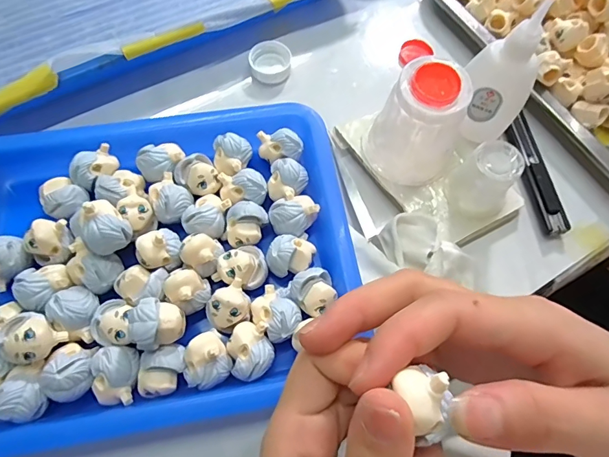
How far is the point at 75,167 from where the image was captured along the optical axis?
0.805ft

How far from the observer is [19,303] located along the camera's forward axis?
0.223m

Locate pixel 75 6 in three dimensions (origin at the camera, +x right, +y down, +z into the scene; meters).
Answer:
(-0.175, -0.169, 0.321)

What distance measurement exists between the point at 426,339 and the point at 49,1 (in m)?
0.366

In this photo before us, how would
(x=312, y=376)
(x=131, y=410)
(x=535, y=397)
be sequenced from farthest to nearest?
(x=131, y=410), (x=312, y=376), (x=535, y=397)

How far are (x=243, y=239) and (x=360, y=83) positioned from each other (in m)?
0.155

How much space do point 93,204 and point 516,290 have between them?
245 mm

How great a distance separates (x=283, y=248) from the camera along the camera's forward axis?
0.759ft

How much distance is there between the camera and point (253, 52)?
306mm

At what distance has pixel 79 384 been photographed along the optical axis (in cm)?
20.4

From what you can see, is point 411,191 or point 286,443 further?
point 411,191

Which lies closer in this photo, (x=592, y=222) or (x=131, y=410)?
(x=131, y=410)

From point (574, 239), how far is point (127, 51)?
0.312 metres

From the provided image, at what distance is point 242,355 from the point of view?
0.687 feet

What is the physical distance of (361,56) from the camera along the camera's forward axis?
320 mm

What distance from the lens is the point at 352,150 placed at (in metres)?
0.279

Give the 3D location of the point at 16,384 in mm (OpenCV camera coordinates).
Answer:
(-137, 74, 199)

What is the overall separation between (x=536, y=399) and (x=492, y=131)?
0.197 m

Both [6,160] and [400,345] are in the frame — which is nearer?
[400,345]

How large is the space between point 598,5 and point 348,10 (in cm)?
17.5

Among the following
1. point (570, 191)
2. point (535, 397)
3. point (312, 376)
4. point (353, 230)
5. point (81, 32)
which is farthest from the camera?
point (81, 32)

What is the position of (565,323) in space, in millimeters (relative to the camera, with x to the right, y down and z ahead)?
(88, 32, 141)

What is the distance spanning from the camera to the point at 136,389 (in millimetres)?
210
